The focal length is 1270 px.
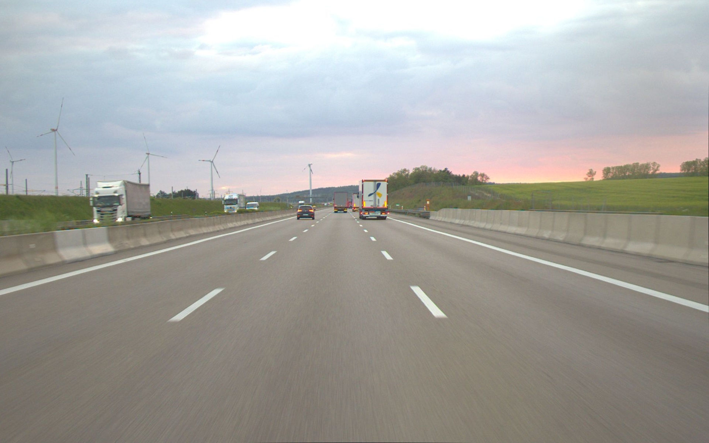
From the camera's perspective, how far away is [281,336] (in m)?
14.8

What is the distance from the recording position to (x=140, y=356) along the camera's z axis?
42.2 ft

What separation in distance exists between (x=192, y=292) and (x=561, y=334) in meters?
8.80

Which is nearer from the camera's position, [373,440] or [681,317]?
[373,440]

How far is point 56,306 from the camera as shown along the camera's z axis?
63.1 ft

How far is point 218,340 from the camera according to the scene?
567 inches

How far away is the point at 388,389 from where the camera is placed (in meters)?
10.6

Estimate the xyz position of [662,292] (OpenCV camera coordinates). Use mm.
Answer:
(5308, 1289, 21623)

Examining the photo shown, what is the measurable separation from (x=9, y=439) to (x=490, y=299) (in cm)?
1290

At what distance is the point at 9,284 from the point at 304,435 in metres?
17.0

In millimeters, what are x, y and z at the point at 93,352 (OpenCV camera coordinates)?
(-2716, 1412, 13316)

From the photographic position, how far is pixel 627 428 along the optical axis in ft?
28.7

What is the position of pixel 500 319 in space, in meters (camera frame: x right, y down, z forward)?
(2.00, 1.37, 17.02)

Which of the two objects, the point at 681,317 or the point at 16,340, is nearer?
the point at 16,340

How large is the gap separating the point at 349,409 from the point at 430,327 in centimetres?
644

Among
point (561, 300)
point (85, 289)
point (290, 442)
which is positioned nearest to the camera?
point (290, 442)

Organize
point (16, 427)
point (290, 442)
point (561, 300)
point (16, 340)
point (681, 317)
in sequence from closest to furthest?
point (290, 442) < point (16, 427) < point (16, 340) < point (681, 317) < point (561, 300)

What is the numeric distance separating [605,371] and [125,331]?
6.24 m

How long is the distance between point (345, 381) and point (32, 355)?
3781mm

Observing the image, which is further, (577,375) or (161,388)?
(577,375)

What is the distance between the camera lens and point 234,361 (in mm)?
12550

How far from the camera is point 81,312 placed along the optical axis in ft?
60.3

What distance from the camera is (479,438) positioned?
27.4ft
